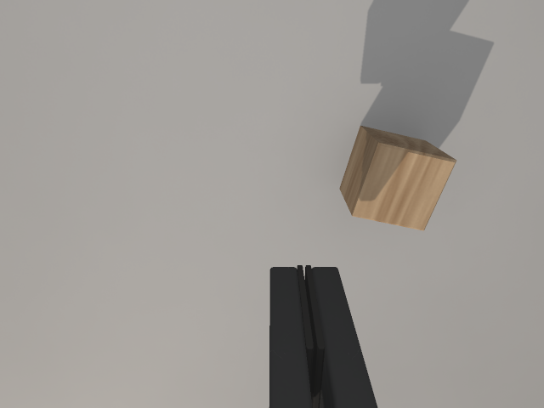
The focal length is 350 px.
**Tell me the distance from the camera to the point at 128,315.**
about 18.6 cm

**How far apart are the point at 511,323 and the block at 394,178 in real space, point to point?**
about 13.1 cm

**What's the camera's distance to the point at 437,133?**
about 14.5 cm

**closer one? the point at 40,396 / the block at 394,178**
the block at 394,178

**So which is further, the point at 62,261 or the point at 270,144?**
the point at 62,261

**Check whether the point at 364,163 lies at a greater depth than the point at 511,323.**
no

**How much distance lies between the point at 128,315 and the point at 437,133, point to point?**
about 17.6 cm

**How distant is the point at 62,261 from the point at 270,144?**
about 11.9 cm

